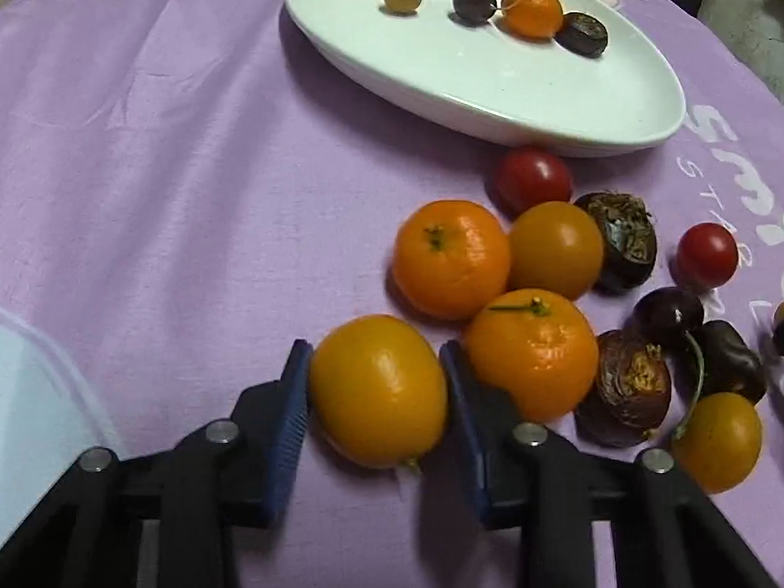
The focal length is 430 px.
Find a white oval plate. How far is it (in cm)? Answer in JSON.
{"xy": [516, 91], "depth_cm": 22.0}
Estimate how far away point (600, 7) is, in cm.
27.6
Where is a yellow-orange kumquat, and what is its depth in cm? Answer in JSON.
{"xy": [379, 390], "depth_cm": 9.4}
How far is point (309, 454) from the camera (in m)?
0.109
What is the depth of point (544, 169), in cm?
15.9
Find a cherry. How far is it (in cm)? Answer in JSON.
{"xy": [474, 3], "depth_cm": 24.7}
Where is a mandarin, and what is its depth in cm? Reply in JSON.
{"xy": [531, 10], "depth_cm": 24.4}
